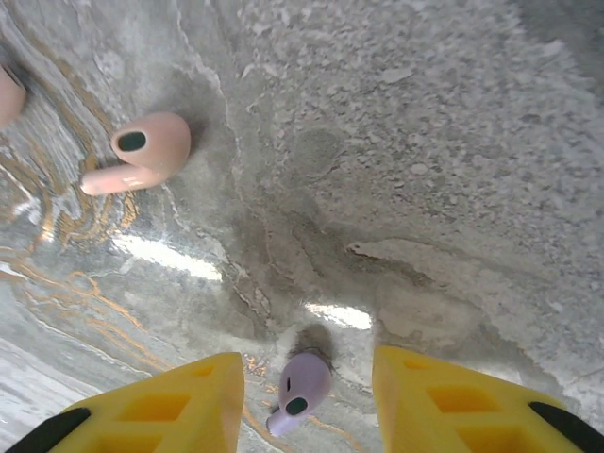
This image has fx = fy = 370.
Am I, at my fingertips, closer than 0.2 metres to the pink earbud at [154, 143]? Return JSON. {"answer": true}
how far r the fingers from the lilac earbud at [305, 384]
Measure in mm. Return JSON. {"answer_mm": 4}
